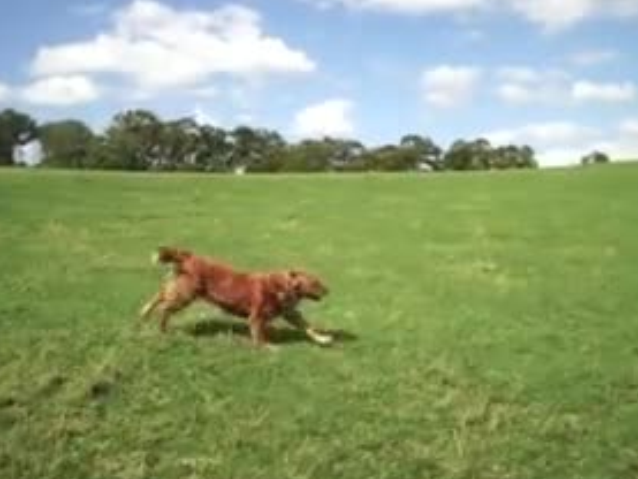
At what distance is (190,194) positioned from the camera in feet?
125

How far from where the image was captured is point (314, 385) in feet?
39.5

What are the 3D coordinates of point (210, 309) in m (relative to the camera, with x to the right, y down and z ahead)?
(-2.23, 1.44, 15.94)

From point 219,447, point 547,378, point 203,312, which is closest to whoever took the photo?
point 219,447

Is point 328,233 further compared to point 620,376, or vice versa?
point 328,233

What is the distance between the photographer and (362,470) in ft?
32.1

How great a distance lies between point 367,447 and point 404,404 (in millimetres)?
1450

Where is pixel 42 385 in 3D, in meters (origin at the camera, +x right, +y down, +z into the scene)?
(-4.10, 2.16, 11.50)

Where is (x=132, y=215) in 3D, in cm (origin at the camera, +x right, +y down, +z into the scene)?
(-727, -95, 2993)

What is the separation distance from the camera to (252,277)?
1383cm

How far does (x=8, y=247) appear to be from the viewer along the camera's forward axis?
22.1 m

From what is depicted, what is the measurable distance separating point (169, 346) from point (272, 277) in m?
2.16

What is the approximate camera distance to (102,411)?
10.9 m

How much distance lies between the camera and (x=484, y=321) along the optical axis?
16035 mm

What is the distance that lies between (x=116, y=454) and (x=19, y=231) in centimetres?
1715

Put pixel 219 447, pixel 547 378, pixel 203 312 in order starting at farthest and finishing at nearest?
pixel 203 312
pixel 547 378
pixel 219 447

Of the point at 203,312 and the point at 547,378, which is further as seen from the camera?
the point at 203,312

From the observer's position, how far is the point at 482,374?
12.9m

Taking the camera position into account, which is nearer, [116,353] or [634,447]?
[634,447]

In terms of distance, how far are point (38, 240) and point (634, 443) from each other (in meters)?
18.3

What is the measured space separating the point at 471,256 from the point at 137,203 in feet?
53.2

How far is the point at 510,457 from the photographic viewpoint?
33.5 feet

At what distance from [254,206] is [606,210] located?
1519 cm
